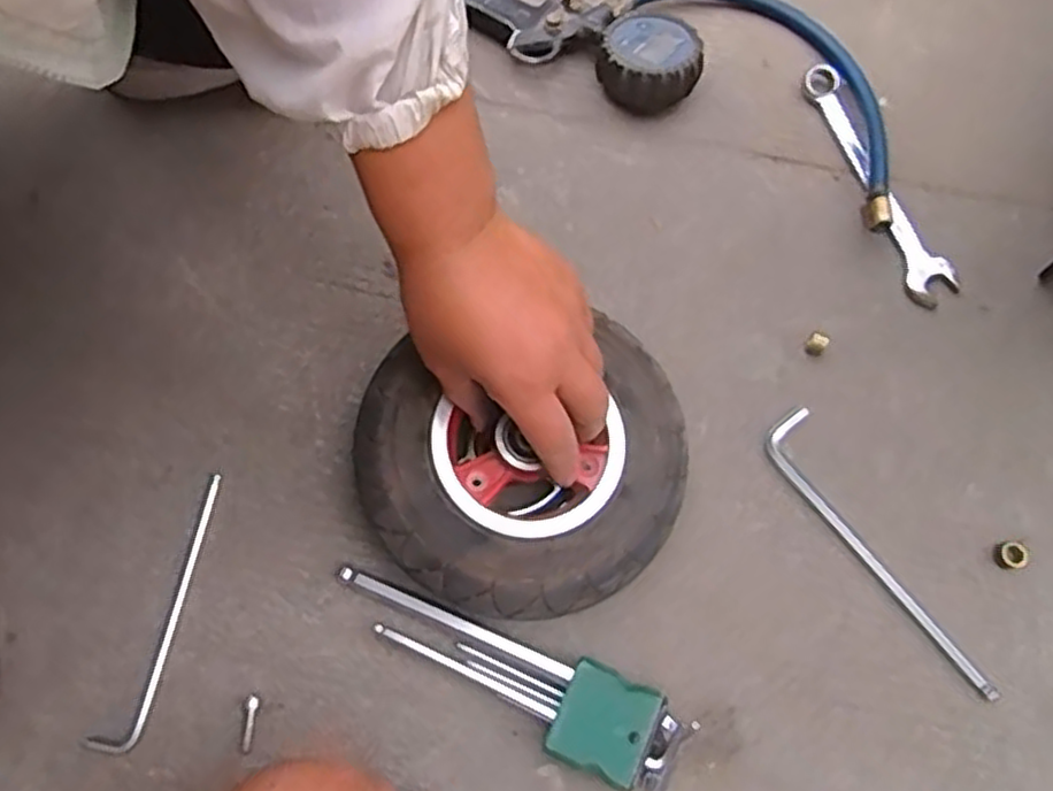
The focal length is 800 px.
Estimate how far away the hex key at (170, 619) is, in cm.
45.6
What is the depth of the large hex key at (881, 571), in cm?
46.4
